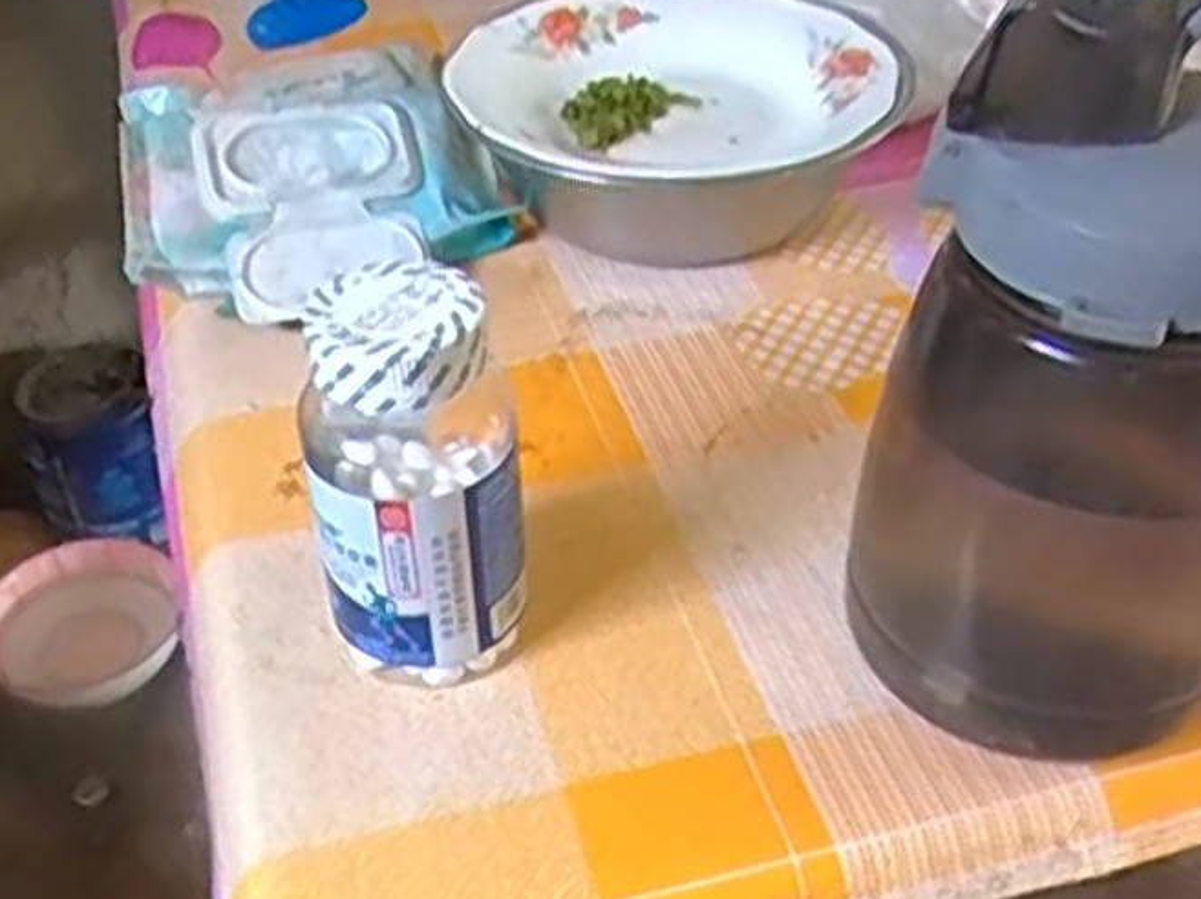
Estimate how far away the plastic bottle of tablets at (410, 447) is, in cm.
40.7
